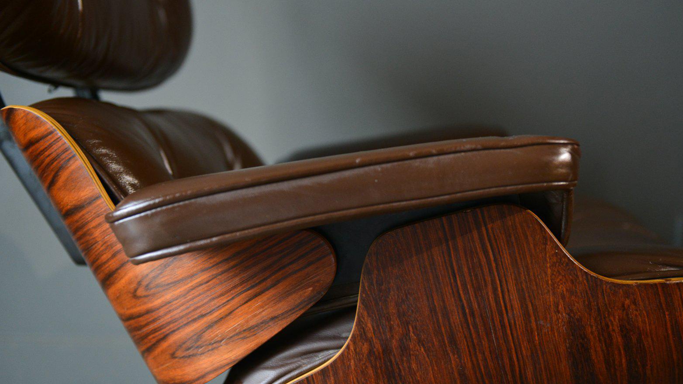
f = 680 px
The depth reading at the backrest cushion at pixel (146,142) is 0.725m.
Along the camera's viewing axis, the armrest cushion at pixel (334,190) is 0.444m out.
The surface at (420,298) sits 0.499m from the camera.
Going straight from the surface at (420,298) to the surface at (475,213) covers 0.075m.
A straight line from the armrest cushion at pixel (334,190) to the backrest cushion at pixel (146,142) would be 0.363m long.
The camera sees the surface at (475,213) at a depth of 0.499m.
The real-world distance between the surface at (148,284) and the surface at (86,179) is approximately 0.110m.
